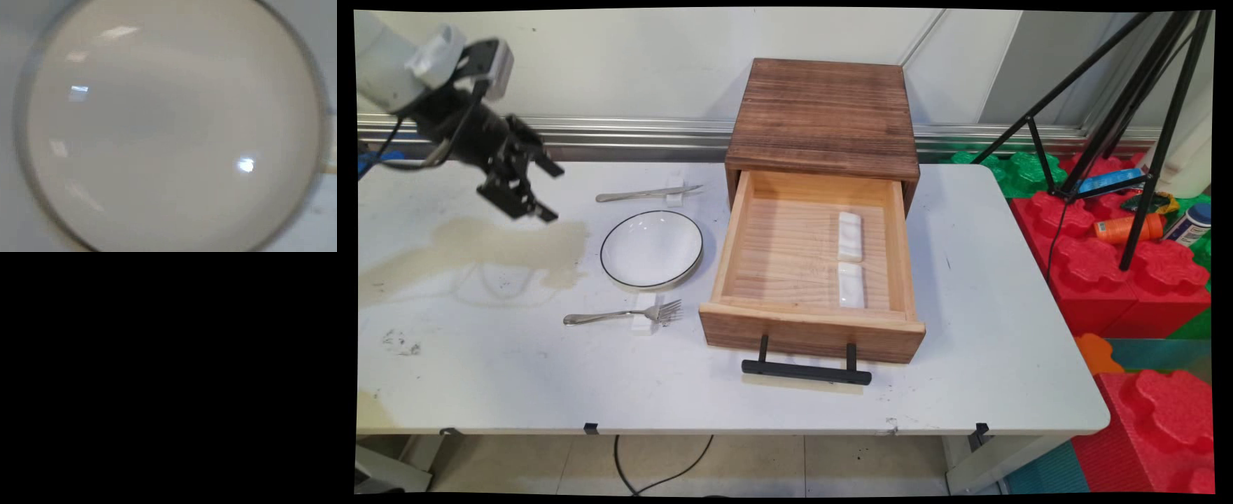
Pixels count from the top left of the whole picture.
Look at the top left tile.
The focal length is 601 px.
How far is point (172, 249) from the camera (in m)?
0.374
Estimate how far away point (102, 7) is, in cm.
38.1
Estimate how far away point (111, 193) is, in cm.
38.5
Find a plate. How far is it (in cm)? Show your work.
Position in the image: (171, 124)
Endpoints: (52, 28), (291, 221)
Size in the image = √((291 − 52)² + (221 − 28)²) = 307 px
Physical size ≈ 19.1 cm
Distance from the camera = focal length × physical size ÷ size in the image = 601 × 19.1 ÷ 307 = 37.4 cm
